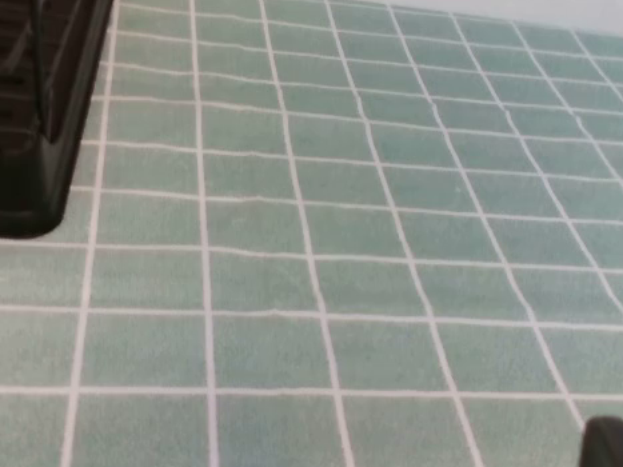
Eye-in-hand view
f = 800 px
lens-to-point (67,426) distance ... 12 in
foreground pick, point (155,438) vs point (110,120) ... point (155,438)
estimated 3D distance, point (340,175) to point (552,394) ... 7 in
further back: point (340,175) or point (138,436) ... point (340,175)
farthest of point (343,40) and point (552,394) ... point (343,40)
